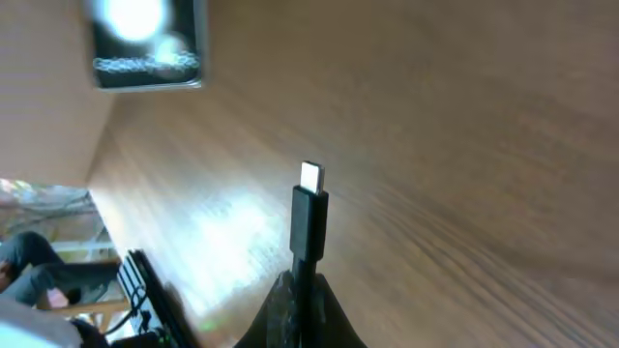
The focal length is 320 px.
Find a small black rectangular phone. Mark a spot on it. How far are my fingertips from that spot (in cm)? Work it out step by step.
Where the fingertips would meet: at (306, 288), depth ≈ 9.5 cm
Small black rectangular phone: at (147, 32), depth ≈ 17.9 cm
Forward = object depth - fingertip depth = 17.9 - 9.5 = 8.4 cm
Right of the fingertips ≈ -9.1 cm
Down from the fingertips ≈ -11.5 cm
Straight-line distance = sqrt(forward^2 + right^2 + down^2) = sqrt(8.4^2 + (-9.1)^2 + (-11.5)^2) = 16.9 cm
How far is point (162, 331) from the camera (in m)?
0.46
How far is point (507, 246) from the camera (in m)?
0.25
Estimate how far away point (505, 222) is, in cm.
25.3
